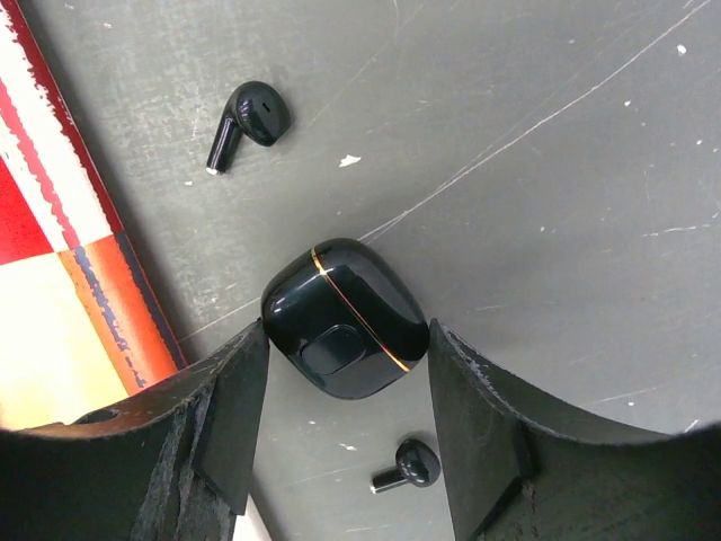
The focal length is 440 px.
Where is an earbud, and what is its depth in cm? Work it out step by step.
Pixel: (256, 112)
Endpoints: (206, 164), (277, 93)
Size in the image = √((277 - 206)² + (164 - 93)²) = 100 px
Real size ≈ 3.1 cm
Depth = focal length · real size / size in the image = 440 · 3.1 / 100 = 13.6 cm
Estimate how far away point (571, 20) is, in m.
0.129
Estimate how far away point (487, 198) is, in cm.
14.6
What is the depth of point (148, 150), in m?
0.137
